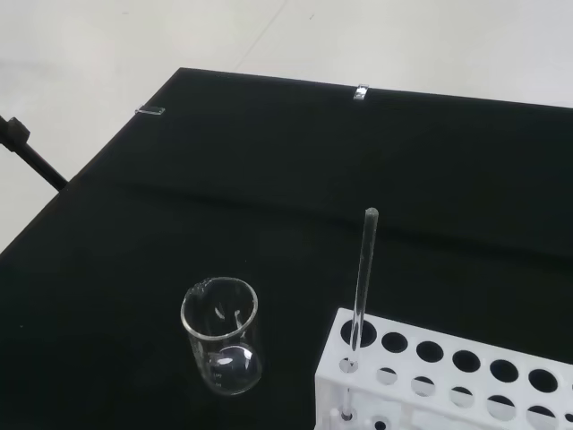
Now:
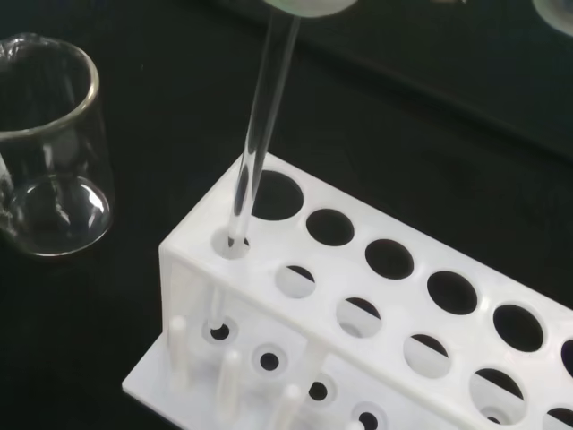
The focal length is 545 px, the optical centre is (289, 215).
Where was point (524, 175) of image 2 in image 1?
[502, 268]
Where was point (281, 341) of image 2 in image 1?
[384, 412]
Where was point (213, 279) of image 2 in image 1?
[346, 385]
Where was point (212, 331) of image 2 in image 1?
[345, 417]
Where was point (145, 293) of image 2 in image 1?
[297, 403]
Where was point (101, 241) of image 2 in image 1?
[262, 379]
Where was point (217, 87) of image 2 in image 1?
[293, 262]
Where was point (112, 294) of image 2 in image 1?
[279, 409]
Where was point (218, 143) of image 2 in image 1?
[306, 299]
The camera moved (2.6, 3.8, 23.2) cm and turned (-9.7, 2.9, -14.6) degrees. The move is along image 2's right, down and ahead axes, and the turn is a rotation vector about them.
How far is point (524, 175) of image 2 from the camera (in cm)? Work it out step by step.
In image 1: (502, 268)
Lens distortion: small
Without the rotation = (502, 268) rotated by (9.7, -2.9, 14.6) degrees = (461, 224)
Shift in x = 461 − 524 = -63 px
Pixels from centre = 461 − 289 = 172 px
Depth = (focal length × move right − pixels from centre × move ahead) ÷ shift = (545 × 2.6 − 172 × 23.2) ÷ (-63) = (1417 − 3990.4) ÷ (-63) = -2573.4 ÷ (-63) = 40.8 cm
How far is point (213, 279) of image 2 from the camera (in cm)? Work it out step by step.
In image 1: (346, 385)
Lens distortion: small
Without the rotation = (346, 385) rotated by (9.7, -2.9, 14.6) degrees = (285, 294)
Shift in x = 285 − 213 = 72 px
Pixels from centre = 285 − 289 = -4 px
Depth = (focal length × move right − pixels from centre × move ahead) ÷ shift = (545 × 2.6 − (-4) × 23.2) ÷ 72 = (1417 − (-92.8)) ÷ 72 = 1509.8 ÷ 72 = 21.0 cm
